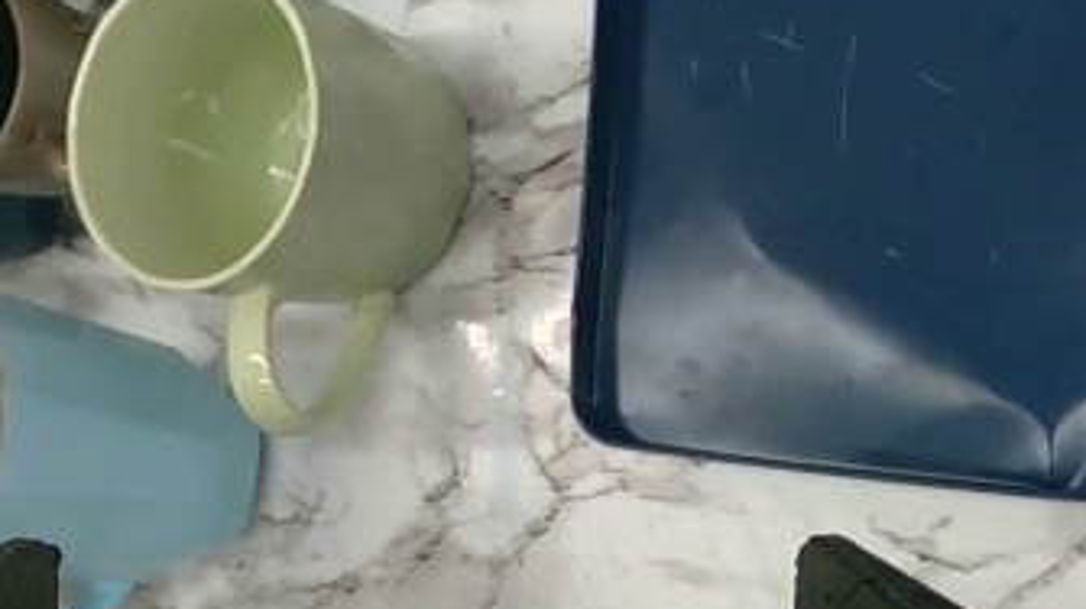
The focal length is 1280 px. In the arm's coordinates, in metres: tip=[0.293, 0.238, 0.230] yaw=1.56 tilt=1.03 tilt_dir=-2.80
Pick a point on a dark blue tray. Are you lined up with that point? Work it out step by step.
Dark blue tray: at (1045, 114)
Spot straight below the gripper: (867, 519)
Offset right in the image ~ 0.048 m
Offset up in the image ~ 0.099 m
Image right, in the arm's axes = (cos(yaw), sin(yaw)) = (cos(1.56), sin(1.56)) = (0.011, 1.000)
Image up, in the arm's axes = (-sin(yaw), cos(yaw)) = (-1.000, 0.011)
Move = offset right * image right + offset up * image up = 0.048 * (0.011, 1.000) + 0.099 * (-1.000, 0.011) = (-0.098, 0.049) m
New position = tip + move = (0.293, 0.238) + (-0.098, 0.049) = (0.195, 0.287) m
Distance to move = sqrt((-0.098)**2 + 0.049**2) = 0.110 m
Lined up (within 0.02 m)? 0.110 >= 0.02, so no
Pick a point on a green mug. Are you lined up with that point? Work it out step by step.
Green mug: at (267, 153)
Spot straight below the gripper: (867, 519)
Offset right in the image ~ -0.175 m
Offset up in the image ~ 0.116 m
Image right, in the arm's axes = (cos(yaw), sin(yaw)) = (cos(1.56), sin(1.56)) = (0.011, 1.000)
Image up, in the arm's axes = (-sin(yaw), cos(yaw)) = (-1.000, 0.011)
Move = offset right * image right + offset up * image up = -0.175 * (0.011, 1.000) + 0.116 * (-1.000, 0.011) = (-0.118, -0.174) m
New position = tip + move = (0.293, 0.238) + (-0.118, -0.174) = (0.175, 0.064) m
Distance to move = sqrt((-0.118)**2 + (-0.174)**2) = 0.210 m
Lined up (within 0.02 m)? 0.210 >= 0.02, so no
